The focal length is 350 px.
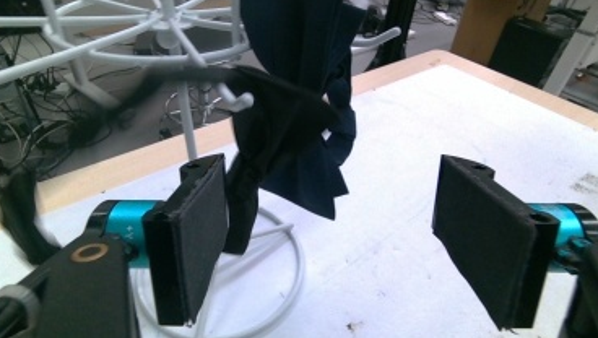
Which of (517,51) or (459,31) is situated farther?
(459,31)

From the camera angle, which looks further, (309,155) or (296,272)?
(296,272)

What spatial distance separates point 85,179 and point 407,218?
0.344 meters

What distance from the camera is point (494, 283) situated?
0.080 metres

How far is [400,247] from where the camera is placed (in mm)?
325

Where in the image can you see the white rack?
(187, 43)

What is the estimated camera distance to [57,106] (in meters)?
1.528

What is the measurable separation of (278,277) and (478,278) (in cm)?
22.6

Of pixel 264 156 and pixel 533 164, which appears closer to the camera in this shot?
pixel 264 156

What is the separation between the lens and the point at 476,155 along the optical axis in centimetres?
43.9

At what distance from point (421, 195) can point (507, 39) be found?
2005mm

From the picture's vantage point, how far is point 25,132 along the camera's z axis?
1345 millimetres

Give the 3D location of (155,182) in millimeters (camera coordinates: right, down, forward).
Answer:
(-149, 14, 365)

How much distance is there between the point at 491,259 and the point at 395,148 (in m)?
0.369

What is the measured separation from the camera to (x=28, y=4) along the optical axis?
2.050m

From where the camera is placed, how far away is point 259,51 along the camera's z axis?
0.464 feet

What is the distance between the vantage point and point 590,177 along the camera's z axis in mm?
422

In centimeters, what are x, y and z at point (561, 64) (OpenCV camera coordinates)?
(131.9, -52.8, 175.4)
